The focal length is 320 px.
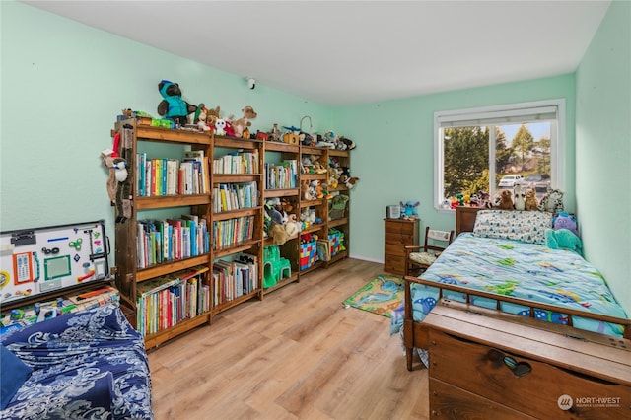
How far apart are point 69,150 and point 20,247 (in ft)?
2.36

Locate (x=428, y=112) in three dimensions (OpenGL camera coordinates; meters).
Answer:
(1.51, 1.30, -4.24)

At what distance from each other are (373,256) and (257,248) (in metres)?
2.13

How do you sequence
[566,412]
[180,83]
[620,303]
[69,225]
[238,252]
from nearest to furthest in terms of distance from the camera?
[566,412], [620,303], [69,225], [180,83], [238,252]

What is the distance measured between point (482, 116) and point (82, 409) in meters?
4.40

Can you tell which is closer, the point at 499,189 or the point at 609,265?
the point at 609,265

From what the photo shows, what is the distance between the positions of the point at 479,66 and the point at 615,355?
271cm

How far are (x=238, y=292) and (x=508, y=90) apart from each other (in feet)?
12.6

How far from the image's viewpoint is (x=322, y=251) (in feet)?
14.3

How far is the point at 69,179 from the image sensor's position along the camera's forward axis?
2250 millimetres

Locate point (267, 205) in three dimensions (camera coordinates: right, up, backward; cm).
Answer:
(-55, 5, -362)

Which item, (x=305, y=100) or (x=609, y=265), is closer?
(x=609, y=265)

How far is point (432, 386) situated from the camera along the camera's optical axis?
164 cm

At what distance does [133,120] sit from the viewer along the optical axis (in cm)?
224

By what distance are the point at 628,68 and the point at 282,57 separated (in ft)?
7.80

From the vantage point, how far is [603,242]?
216cm

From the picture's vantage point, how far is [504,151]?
3.90 meters

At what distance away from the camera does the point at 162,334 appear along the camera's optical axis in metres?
2.48

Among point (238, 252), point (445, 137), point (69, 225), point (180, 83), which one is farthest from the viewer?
point (445, 137)

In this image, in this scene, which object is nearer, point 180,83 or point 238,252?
point 180,83

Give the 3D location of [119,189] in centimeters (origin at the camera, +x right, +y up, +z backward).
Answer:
(-146, 15, -236)

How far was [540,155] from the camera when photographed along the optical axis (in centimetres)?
369

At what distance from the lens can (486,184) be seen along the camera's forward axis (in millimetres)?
4035
